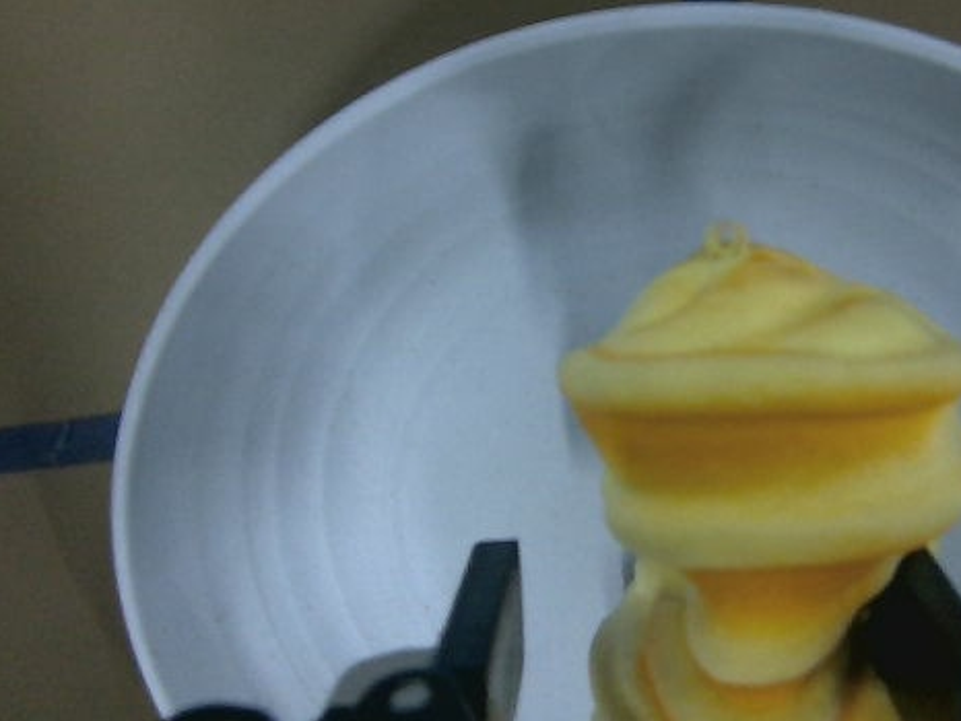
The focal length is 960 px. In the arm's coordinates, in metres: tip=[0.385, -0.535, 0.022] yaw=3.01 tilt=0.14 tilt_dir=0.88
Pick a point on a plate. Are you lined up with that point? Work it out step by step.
Plate: pixel (347, 417)
Going straight down, the gripper lands at: (695, 588)
Offset right in the image ≈ -0.064 m
Offset up in the image ≈ 0.022 m
Image right, in the arm's axes = (cos(yaw), sin(yaw)) = (cos(3.01), sin(3.01)) = (-0.991, 0.131)
Image up, in the arm's axes = (-sin(yaw), cos(yaw)) = (-0.131, -0.991)
Move = offset right × image right + offset up × image up = -0.064 × (-0.991, 0.131) + 0.022 × (-0.131, -0.991) = (0.061, -0.030) m
New position = tip + move = (0.385, -0.535) + (0.061, -0.030) = (0.446, -0.565) m
Length of the move = √(0.061² + (-0.030)²) = 0.068 m
Lined up (within 0.02 m)? 0.068 ≥ 0.02, so no
